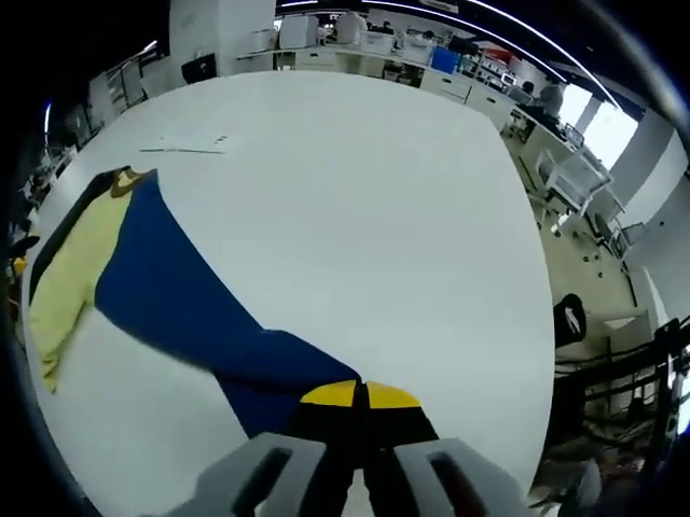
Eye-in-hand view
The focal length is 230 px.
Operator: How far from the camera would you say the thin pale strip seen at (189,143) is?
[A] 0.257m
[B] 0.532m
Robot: A
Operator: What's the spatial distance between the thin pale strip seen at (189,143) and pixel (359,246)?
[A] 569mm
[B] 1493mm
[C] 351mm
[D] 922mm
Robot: C
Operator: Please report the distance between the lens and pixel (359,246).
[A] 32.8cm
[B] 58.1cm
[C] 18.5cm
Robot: C
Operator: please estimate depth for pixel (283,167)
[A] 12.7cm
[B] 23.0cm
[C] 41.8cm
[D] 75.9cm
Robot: B
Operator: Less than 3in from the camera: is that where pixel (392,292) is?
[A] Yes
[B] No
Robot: B
